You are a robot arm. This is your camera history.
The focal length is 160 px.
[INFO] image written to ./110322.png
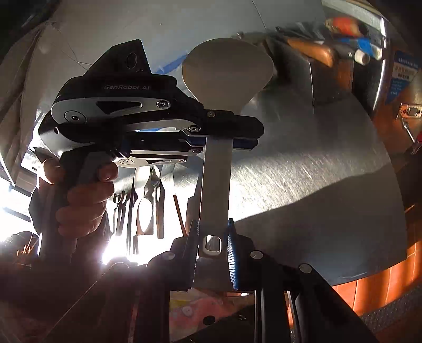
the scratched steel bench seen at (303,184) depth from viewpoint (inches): 9.3
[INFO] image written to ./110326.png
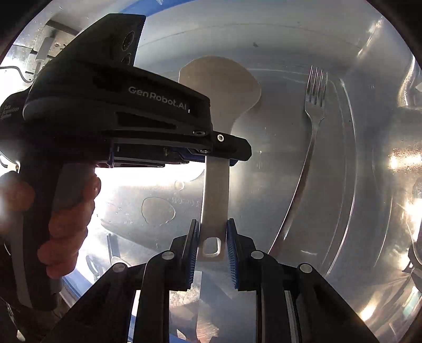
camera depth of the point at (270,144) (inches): 6.1
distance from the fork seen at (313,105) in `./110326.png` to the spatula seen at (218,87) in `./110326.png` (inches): 4.2
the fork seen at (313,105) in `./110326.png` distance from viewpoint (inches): 5.3
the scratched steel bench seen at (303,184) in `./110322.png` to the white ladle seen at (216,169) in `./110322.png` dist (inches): 7.2
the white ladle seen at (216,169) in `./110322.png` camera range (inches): 5.2
